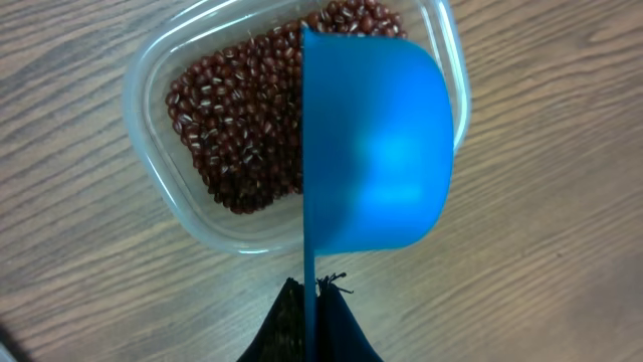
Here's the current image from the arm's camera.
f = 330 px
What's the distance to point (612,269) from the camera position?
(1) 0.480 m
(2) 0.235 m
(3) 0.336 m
3
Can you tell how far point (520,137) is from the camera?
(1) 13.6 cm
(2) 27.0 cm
2
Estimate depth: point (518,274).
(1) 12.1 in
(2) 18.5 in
1
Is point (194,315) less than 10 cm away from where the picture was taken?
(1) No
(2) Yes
1
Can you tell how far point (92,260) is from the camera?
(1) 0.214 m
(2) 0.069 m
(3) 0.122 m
1
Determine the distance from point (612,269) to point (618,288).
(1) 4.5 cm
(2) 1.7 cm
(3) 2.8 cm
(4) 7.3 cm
3
